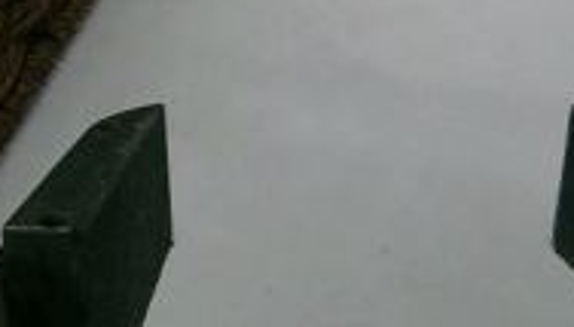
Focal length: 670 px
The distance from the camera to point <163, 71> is 20.6 cm.
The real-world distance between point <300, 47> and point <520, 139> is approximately 7.3 cm.
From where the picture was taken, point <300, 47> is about 20.9 cm away.
